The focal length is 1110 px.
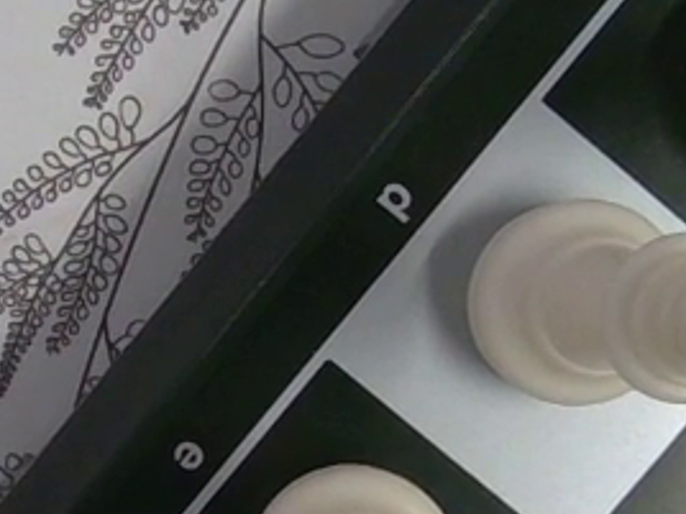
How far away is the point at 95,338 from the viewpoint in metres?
0.121

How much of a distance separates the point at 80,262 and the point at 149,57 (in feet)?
0.078

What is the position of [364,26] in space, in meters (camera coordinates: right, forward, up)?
(0.002, 0.127, 0.025)

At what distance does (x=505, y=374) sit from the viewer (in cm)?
10.9

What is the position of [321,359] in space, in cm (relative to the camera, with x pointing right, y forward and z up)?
(-0.3, 10.9, -1.0)

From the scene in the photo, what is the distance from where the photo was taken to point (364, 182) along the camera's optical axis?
11.0 cm

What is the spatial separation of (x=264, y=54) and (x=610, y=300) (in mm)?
51

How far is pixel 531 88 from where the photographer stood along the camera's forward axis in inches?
4.46

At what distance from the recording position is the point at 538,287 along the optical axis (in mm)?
104

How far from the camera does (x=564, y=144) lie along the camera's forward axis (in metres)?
0.114

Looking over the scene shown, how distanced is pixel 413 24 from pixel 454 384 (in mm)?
35

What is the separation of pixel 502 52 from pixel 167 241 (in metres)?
0.039

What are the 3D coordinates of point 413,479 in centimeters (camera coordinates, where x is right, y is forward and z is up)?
(0.6, 11.1, -2.2)

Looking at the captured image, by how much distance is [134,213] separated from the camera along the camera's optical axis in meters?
0.122

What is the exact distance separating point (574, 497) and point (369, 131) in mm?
41

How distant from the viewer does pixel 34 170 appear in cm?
12.0

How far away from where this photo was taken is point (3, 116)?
4.68 inches
